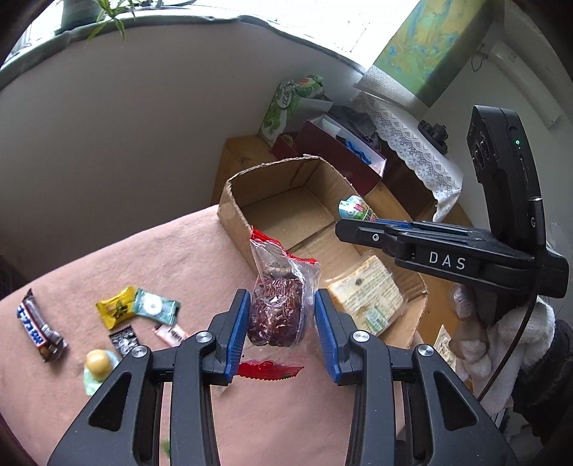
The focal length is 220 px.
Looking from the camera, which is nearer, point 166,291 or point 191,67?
point 166,291

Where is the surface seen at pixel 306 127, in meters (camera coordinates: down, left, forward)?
(-0.362, -0.079, 0.653)

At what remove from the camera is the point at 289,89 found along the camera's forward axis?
609 mm

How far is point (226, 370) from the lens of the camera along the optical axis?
65 mm

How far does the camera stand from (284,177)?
293mm

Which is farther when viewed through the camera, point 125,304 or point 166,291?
point 166,291

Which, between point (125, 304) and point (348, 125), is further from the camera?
point (348, 125)

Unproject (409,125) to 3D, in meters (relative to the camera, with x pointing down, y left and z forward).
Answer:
(-0.583, -0.662, 0.895)

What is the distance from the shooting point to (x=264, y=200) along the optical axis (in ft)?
0.982

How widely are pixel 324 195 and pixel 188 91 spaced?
0.490 m

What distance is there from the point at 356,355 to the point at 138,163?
735 mm

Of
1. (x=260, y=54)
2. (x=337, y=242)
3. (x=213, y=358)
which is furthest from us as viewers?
(x=260, y=54)

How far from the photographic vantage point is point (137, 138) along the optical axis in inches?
18.94

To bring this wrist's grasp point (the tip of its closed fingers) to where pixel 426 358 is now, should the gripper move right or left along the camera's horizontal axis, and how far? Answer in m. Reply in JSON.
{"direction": "right", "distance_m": 0.052}

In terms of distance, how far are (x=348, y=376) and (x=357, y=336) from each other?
17mm

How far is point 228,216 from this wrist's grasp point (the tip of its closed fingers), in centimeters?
12.7

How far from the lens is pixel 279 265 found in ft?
0.401

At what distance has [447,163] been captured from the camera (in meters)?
0.878

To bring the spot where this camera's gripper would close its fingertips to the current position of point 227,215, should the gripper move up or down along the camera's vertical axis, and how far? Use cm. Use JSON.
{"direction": "up", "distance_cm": 5.9}

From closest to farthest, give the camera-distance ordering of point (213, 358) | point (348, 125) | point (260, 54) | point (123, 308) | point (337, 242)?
point (213, 358) < point (123, 308) < point (337, 242) < point (260, 54) < point (348, 125)

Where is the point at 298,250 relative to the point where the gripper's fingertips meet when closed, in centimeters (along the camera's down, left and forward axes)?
(-1.9, -2.0, 14.8)

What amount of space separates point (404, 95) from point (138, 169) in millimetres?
1560

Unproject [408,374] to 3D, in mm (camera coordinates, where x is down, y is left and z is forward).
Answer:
(50, -47, 60)

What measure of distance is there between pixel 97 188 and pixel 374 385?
2.548 ft

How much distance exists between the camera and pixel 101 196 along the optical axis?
53.1 centimetres

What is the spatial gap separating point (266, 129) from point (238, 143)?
12.5 cm

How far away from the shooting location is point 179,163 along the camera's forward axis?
0.687 m
